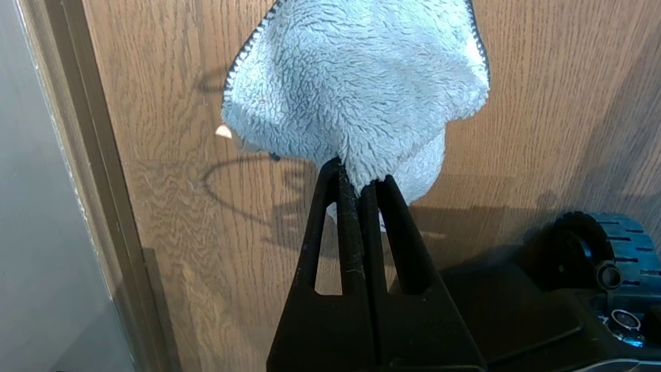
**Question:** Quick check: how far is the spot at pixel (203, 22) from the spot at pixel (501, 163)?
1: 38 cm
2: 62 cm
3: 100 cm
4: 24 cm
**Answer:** 1

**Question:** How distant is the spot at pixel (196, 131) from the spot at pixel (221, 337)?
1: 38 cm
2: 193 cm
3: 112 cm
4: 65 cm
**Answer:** 1

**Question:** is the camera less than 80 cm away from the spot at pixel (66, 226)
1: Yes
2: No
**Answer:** 1

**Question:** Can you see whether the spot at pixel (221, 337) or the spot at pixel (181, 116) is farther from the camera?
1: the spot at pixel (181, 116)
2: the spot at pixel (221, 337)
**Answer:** 2

